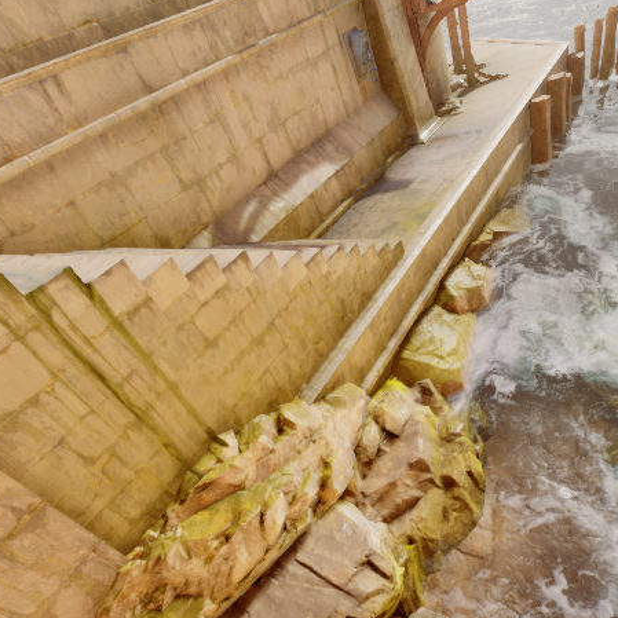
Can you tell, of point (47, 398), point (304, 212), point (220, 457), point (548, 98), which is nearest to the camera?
point (47, 398)

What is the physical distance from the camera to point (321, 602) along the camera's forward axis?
153 inches

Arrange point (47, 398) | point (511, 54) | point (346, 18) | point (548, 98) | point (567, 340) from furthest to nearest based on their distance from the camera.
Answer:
point (511, 54), point (548, 98), point (346, 18), point (567, 340), point (47, 398)

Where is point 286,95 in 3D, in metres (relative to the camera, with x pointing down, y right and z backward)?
(-3.83, -0.34, -8.60)

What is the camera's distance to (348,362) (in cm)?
578

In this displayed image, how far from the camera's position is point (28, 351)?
3166mm

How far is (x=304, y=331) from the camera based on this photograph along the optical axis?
17.5 ft

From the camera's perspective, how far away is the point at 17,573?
3.09m

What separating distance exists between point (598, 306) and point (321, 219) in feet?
17.4

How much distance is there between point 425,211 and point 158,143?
444cm

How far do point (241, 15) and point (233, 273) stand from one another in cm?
540

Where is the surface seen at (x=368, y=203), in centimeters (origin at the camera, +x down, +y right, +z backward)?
(-214, 127, -929)

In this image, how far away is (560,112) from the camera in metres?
11.9

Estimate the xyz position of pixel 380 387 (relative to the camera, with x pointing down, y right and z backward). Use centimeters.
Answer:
(117, 107, -634)

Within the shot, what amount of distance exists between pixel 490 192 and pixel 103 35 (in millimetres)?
7031

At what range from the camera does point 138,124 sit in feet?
21.4

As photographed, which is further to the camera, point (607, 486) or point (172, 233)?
point (172, 233)

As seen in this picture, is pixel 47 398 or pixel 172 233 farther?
pixel 172 233

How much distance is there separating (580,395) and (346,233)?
4.91 meters

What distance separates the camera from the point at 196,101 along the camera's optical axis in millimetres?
7177

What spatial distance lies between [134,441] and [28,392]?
90 cm

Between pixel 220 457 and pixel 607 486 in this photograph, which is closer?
pixel 220 457

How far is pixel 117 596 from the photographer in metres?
3.57
